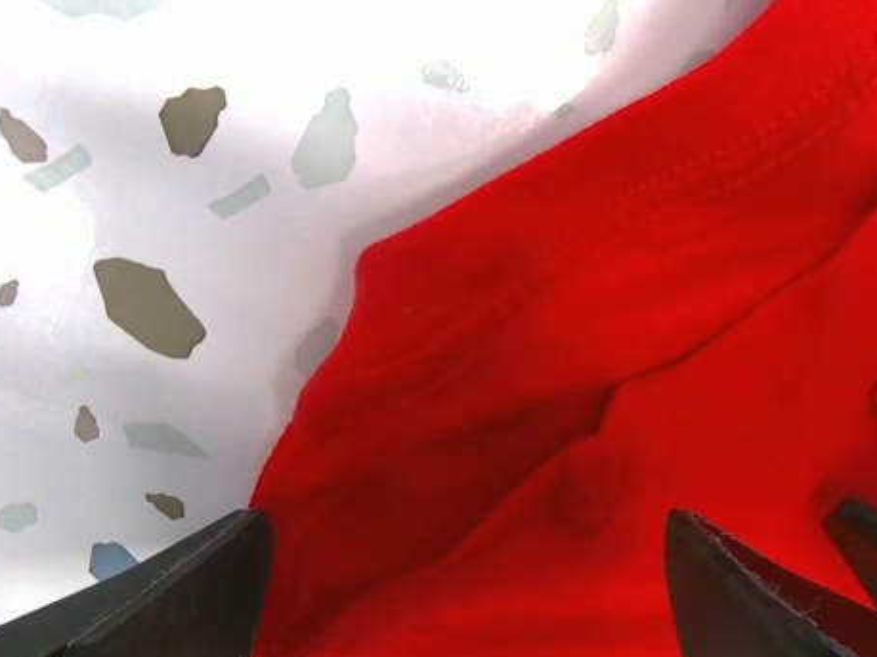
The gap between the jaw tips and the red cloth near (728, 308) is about 0.068m.
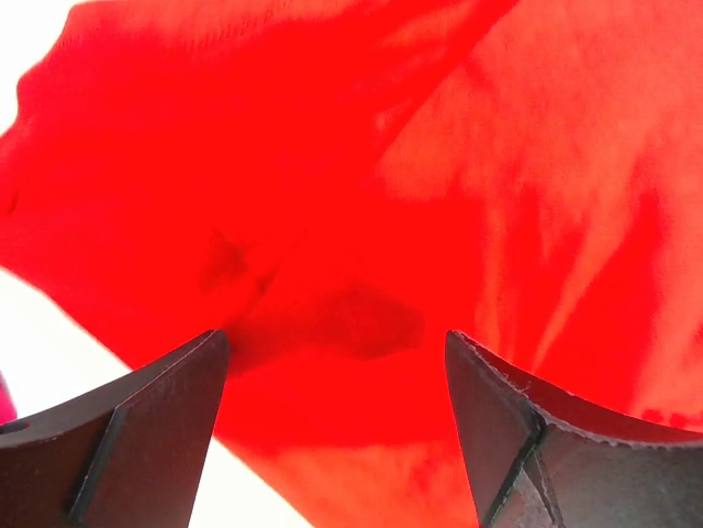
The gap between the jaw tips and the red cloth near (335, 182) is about 0.054m.
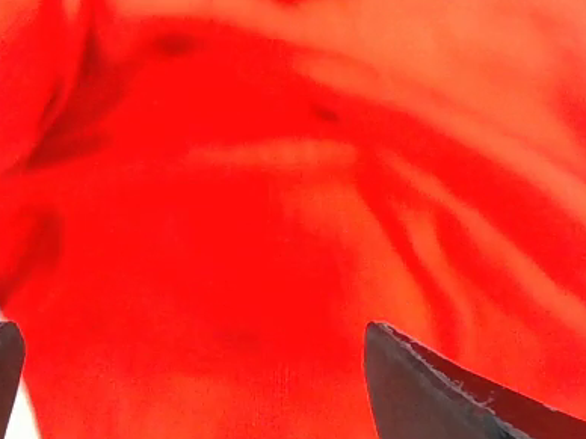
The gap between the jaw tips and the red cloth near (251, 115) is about 0.067m.
